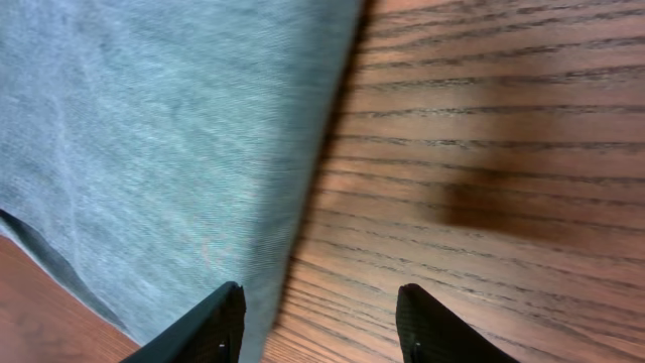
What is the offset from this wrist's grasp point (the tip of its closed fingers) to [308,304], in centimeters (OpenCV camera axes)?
(-0.5, 2.3, 5.7)

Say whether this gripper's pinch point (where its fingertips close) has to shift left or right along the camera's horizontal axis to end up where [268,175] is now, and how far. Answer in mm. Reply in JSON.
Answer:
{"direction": "left", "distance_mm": 20}

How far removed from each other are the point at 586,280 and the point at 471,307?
0.036 metres

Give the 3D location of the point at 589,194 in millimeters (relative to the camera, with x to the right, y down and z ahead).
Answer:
(79, 4, 95)

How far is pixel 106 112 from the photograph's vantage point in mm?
176

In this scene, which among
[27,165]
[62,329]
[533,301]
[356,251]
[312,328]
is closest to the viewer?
[533,301]

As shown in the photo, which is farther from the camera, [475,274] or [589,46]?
[475,274]

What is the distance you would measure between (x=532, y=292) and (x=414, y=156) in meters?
0.060

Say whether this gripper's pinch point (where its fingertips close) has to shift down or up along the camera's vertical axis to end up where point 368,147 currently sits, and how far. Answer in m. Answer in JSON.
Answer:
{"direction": "up", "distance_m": 0.047}

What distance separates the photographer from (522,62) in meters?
0.094

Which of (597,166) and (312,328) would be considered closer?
(597,166)

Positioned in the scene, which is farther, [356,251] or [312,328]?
[312,328]

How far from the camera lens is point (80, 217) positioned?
21.4 centimetres

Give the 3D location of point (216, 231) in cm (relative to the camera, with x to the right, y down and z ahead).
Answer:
(-4.9, 2.4, 15.6)

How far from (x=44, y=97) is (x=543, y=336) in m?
0.284

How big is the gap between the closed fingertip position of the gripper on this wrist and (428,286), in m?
0.051

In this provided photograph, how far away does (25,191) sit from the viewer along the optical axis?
0.243 metres

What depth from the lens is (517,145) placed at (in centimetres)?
10.0

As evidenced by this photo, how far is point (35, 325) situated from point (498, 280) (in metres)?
0.393

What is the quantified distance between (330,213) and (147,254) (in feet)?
0.397

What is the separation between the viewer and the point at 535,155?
0.322 feet

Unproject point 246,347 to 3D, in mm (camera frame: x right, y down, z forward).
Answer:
(-37, 86, 167)

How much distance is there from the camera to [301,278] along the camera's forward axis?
5.90 inches

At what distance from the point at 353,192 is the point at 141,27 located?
0.122 metres

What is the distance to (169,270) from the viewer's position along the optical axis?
182mm

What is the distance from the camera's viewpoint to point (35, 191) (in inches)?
9.33

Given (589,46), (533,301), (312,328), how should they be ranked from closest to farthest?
(589,46)
(533,301)
(312,328)
